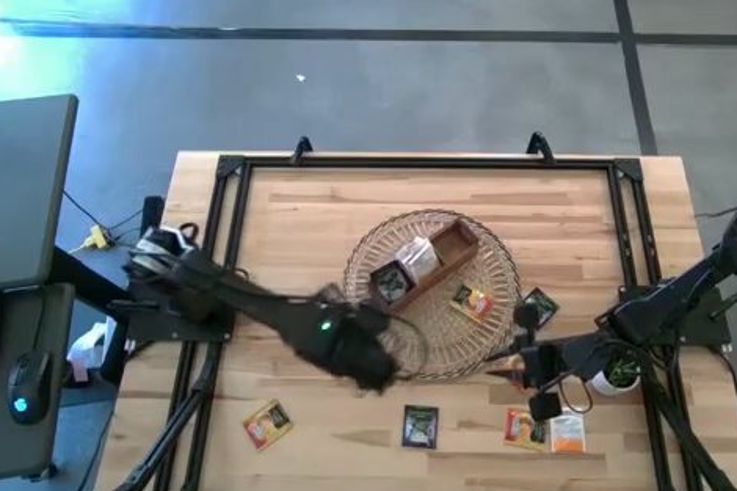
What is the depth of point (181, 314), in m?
0.905
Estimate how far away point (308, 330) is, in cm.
64.6
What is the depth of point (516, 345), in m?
0.825
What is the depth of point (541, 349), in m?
0.764
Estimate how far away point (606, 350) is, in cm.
70.7
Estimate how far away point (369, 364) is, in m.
0.692
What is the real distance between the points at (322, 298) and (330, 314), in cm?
17.7
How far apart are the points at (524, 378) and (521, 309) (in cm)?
11.2
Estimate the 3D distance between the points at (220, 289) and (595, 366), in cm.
52.0
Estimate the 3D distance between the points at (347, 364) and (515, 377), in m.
0.300
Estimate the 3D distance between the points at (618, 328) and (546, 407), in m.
0.168
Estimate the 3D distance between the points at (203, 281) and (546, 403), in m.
0.545
